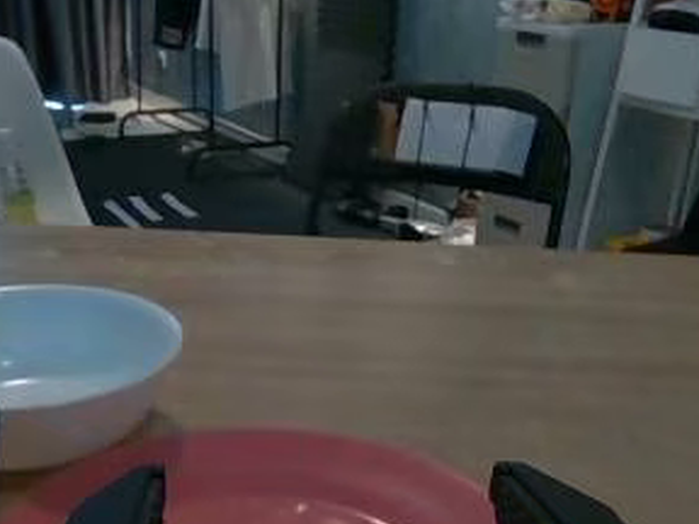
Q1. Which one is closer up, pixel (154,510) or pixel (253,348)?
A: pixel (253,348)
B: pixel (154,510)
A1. B

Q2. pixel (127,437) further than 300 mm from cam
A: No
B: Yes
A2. B

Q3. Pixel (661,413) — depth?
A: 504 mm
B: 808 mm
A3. A

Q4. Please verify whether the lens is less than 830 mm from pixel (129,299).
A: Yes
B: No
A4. A

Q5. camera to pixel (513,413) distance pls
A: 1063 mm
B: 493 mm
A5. B

